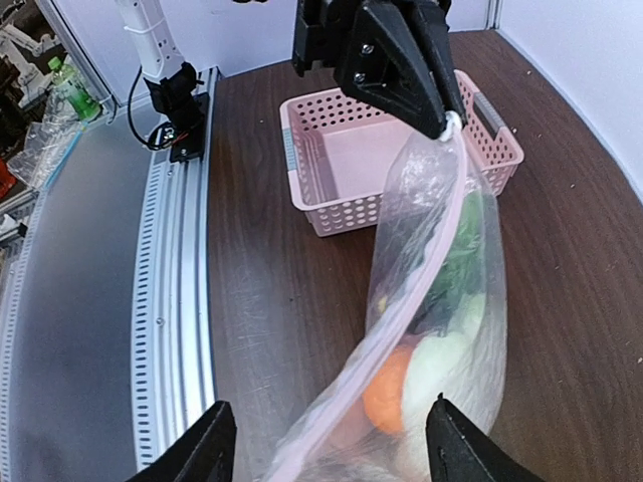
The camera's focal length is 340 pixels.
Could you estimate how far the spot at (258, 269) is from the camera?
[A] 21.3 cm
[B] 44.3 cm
B

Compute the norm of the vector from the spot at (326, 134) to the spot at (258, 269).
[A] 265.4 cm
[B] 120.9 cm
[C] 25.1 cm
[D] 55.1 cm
C

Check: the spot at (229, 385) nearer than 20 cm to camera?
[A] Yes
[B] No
B

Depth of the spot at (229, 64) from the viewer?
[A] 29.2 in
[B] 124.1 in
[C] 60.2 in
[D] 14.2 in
A

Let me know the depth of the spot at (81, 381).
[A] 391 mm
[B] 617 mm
A

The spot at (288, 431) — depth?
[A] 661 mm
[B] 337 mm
B

